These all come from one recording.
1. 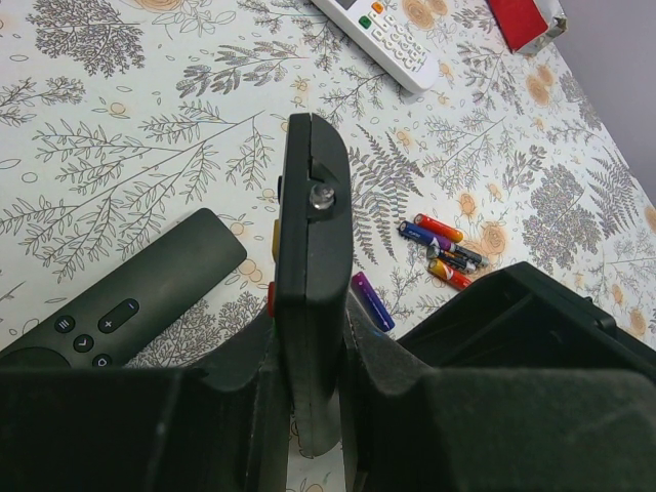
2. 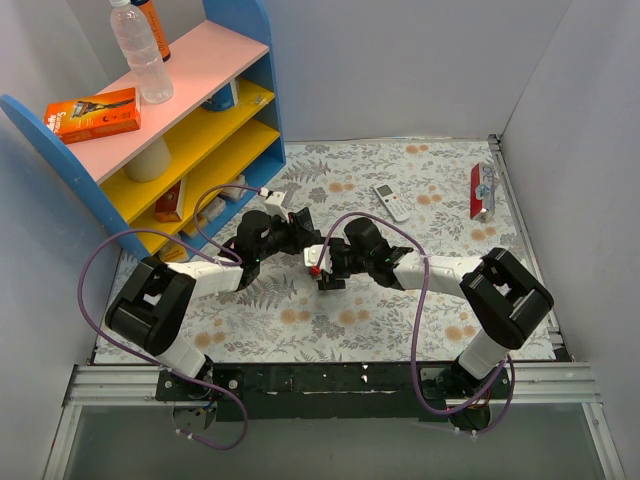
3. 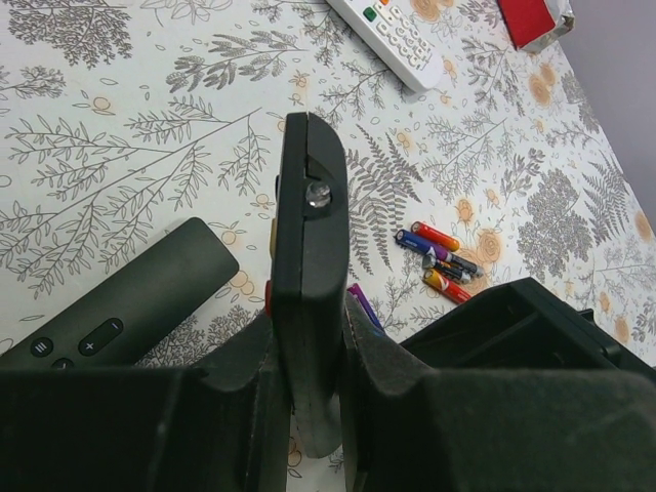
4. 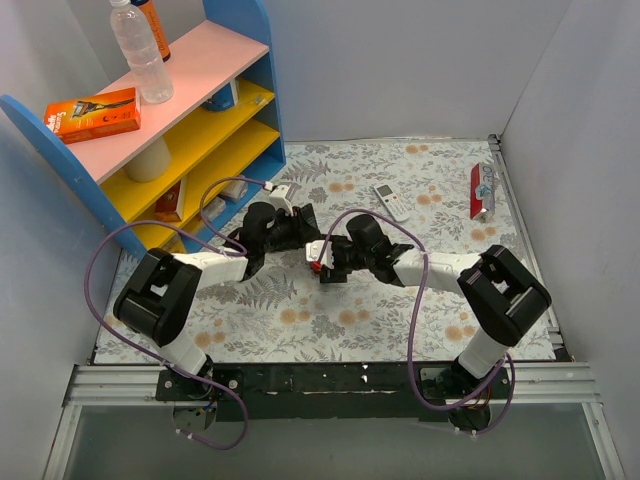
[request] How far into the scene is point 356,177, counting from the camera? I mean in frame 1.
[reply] 11.7 in
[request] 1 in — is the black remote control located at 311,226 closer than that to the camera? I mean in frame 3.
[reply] no
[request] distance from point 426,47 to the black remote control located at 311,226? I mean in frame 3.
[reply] 12.5 in
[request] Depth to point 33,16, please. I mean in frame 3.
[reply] 8.0 in
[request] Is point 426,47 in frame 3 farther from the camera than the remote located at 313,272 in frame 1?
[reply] yes
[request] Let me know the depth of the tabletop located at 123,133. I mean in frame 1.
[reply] 8.9 in
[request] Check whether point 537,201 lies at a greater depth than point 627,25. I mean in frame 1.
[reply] no
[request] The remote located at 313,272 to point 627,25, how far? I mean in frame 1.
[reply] 26.0 in
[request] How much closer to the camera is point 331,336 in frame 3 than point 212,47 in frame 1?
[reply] 7.5 in
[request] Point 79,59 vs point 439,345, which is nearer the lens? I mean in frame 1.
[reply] point 439,345
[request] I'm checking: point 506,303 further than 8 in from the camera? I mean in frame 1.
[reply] no
